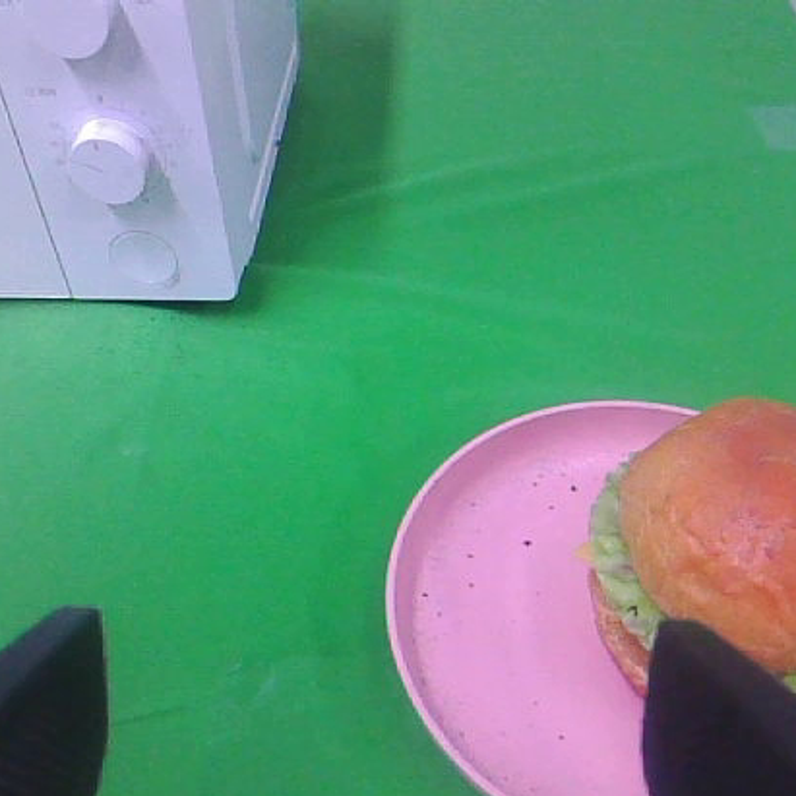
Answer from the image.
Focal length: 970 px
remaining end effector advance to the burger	16.5 cm
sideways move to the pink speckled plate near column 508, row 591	right 5.9 cm
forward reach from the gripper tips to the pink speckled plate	26.0 cm
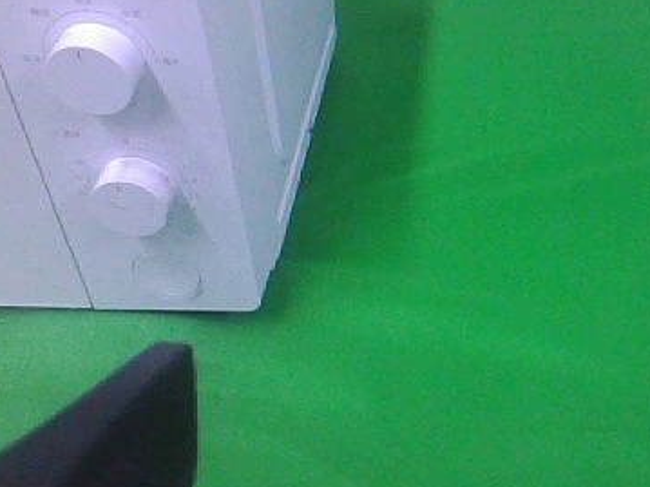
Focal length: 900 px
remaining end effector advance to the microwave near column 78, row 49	26.8 cm
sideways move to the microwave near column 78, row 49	left 15.0 cm
